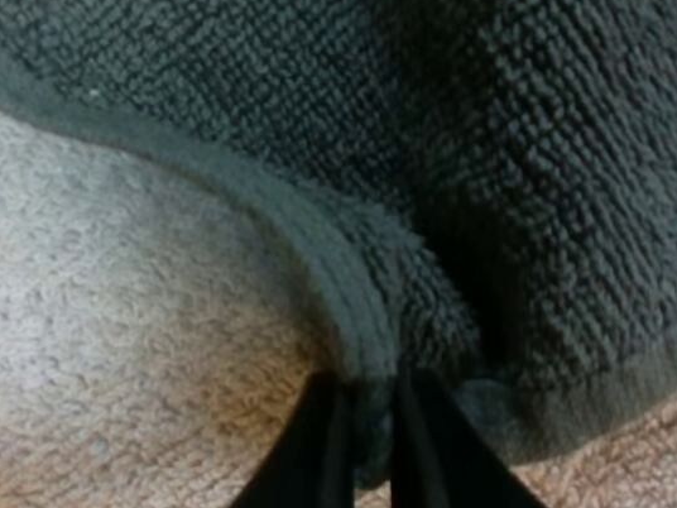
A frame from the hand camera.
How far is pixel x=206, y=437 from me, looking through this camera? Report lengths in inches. 4.9
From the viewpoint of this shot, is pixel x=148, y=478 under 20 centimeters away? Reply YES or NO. YES
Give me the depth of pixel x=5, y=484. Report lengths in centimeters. 12.6
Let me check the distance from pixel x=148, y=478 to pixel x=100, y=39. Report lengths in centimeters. 7.5
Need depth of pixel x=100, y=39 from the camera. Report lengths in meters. 0.134
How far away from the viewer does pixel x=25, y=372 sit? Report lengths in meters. 0.122
